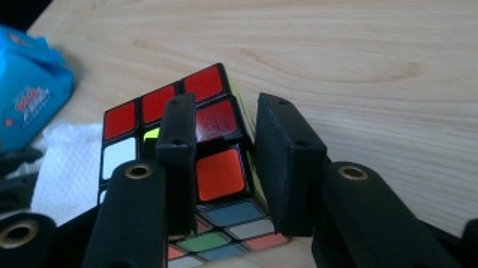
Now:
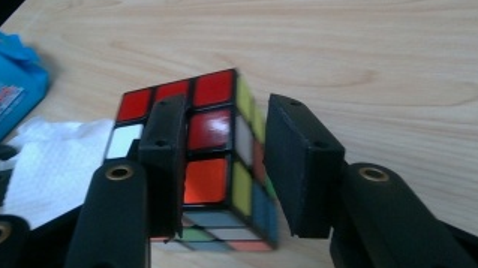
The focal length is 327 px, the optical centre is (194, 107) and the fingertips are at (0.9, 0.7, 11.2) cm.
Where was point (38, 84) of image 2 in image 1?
[63, 86]
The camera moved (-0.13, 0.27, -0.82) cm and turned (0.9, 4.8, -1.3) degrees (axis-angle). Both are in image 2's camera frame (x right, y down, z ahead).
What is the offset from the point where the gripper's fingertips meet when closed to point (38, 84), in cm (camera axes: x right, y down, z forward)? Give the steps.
Match in image 1: (63, 86)
Lens distortion: small
With the camera's turn undone = (63, 86) rotated by (-0.9, -4.8, 1.3) degrees = (31, 87)
Shift in x = 31 - 38 = -7 px, too small to triangulate
Depth by eye ~ 28.3 cm
Right of the camera = (x - centre x) * depth / focal length = (38 - 194) * 28.3 / 327 = -13.5 cm
Down from the camera = (y - centre y) * depth / focal length = (84 - 107) * 28.3 / 327 = -2.0 cm
From the fingertips = (right, down, depth) - fingertips = (-13.5, -2.0, 28.3) - (0.9, 0.7, 11.2) = (-14.4, -2.7, 17.1) cm
Between the fingers? no
